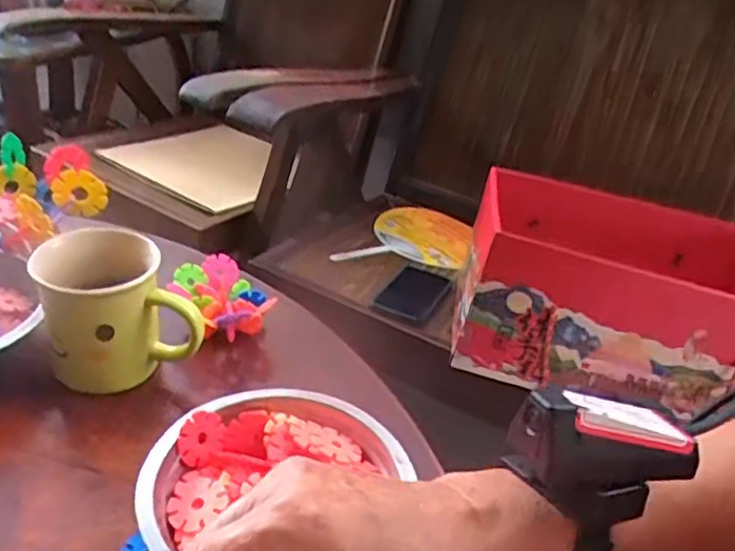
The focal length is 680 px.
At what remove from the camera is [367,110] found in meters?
1.072

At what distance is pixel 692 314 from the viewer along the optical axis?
0.720 m

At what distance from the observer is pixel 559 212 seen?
99.8 cm

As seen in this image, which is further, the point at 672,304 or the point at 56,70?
the point at 56,70

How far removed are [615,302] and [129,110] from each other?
1.215 meters

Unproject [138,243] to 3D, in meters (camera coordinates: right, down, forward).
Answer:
(-0.158, -0.022, 0.463)

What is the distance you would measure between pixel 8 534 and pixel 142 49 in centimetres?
123.6

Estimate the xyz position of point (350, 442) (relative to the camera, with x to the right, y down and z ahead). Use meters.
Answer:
(-0.010, 0.100, 0.406)

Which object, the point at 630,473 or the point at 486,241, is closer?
the point at 630,473

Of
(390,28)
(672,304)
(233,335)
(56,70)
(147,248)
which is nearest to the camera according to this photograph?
(147,248)

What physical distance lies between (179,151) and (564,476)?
107.0cm

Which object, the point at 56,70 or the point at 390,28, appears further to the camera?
the point at 56,70

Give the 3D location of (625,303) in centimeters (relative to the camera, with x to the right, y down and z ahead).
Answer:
(27.5, 3.0, 73.4)

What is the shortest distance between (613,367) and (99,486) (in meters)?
0.575

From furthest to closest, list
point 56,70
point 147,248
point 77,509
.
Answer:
1. point 56,70
2. point 147,248
3. point 77,509

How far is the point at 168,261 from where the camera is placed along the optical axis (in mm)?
603

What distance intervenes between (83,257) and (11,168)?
0.200m

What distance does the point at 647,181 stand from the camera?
1.225 metres

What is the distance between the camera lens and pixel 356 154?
1165 mm

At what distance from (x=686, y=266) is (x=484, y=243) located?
1.619 ft

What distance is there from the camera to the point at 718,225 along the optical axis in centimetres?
96.4

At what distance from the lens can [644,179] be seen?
3.985 ft

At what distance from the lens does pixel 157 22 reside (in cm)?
135.0
